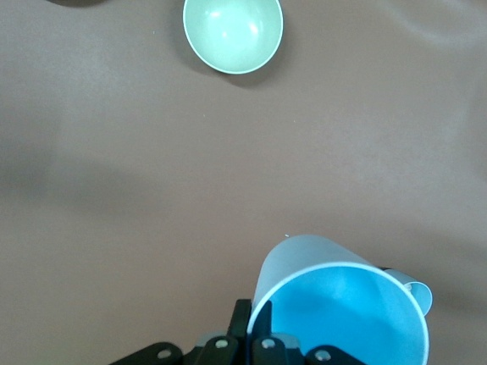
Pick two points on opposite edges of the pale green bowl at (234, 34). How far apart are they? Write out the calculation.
Actual size: about 12.9 cm
Opposite edges: (187, 37), (280, 37)
Size in the image = 280 - 187 = 93 px
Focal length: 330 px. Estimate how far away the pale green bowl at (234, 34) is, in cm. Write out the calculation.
Distance = focal length * actual size / size in the image = 330 * 12.9 / 93 = 45.8 cm
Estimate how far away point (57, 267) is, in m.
0.529
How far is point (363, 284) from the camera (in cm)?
19.5
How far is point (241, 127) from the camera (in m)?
0.527
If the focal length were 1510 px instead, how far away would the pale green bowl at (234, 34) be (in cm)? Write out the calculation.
Distance = focal length * actual size / size in the image = 1510 * 12.9 / 93 = 209.5 cm
